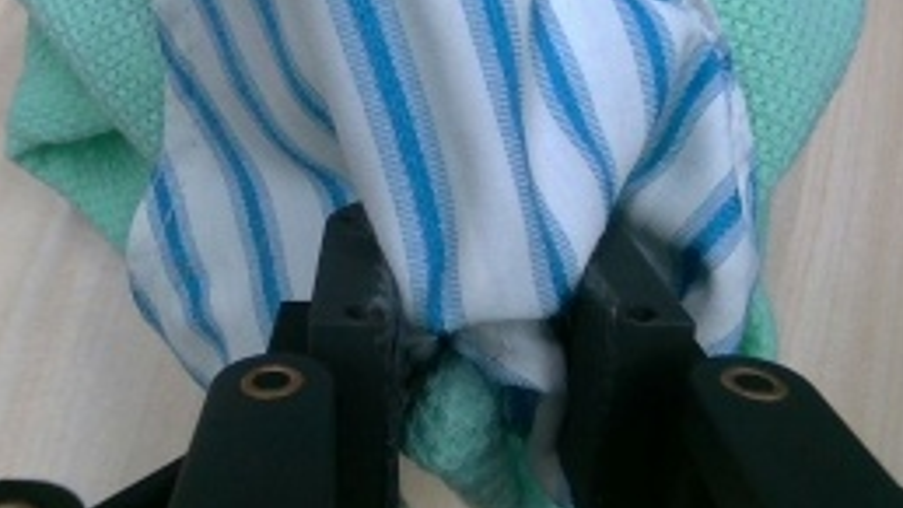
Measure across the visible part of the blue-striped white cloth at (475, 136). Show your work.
True span ≈ 7.8 cm
Endpoints: (166, 136), (750, 136)
Span in the image = 750 - 166 = 584 px
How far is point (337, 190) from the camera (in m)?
0.102
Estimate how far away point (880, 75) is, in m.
0.198
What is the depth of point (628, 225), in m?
0.095
